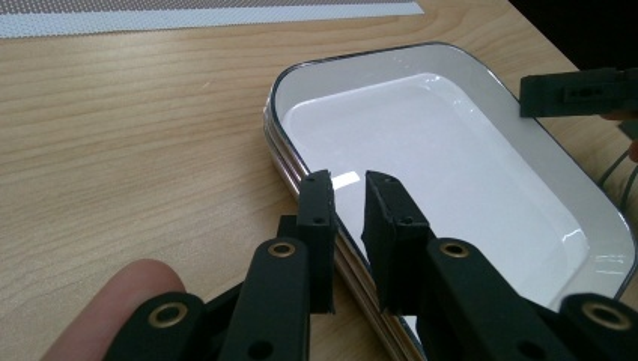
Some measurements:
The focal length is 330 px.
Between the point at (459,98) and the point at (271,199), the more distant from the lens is the point at (459,98).
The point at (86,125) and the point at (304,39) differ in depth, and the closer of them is the point at (86,125).
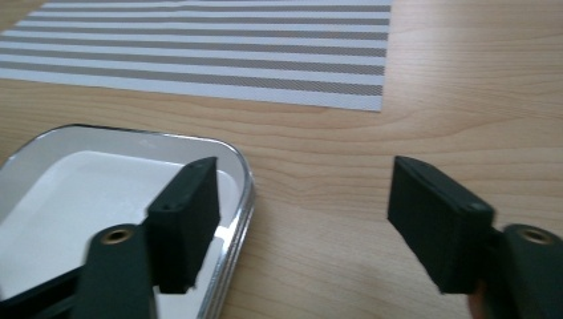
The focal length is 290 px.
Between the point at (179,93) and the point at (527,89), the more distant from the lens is the point at (179,93).
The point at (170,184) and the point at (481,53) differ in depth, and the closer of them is the point at (170,184).
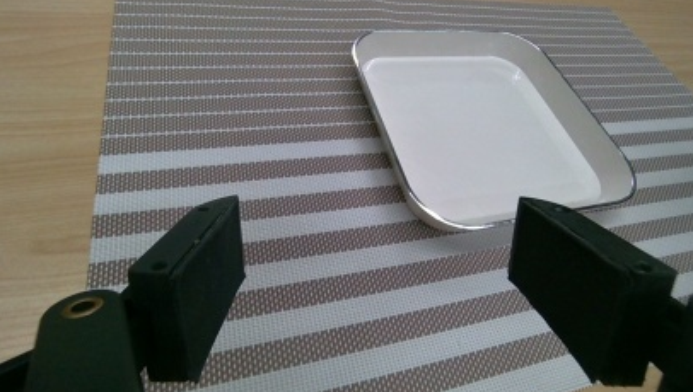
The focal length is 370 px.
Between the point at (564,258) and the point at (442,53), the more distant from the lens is the point at (442,53).
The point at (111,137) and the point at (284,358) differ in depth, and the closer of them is the point at (284,358).
